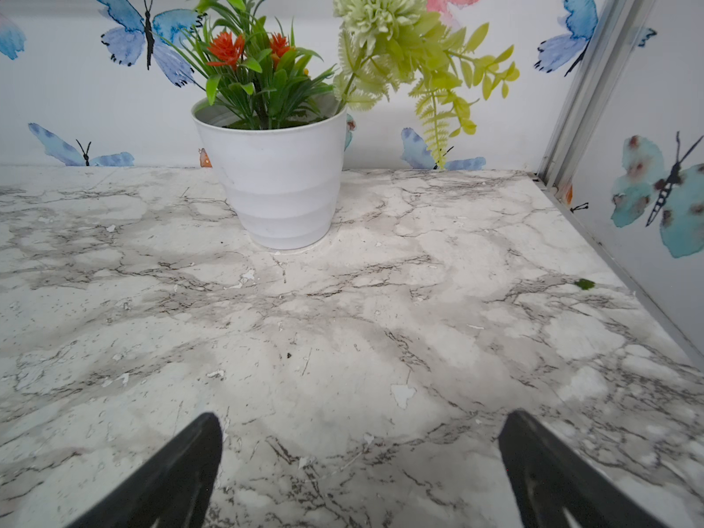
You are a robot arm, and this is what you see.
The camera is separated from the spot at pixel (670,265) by 29.7 centimetres.
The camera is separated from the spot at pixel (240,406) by 18.8 centimetres.
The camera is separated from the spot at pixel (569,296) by 25.9 centimetres.
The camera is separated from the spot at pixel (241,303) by 24.9 centimetres.
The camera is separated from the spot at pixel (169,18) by 36.9 centimetres.
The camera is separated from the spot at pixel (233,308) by 24.4 centimetres.
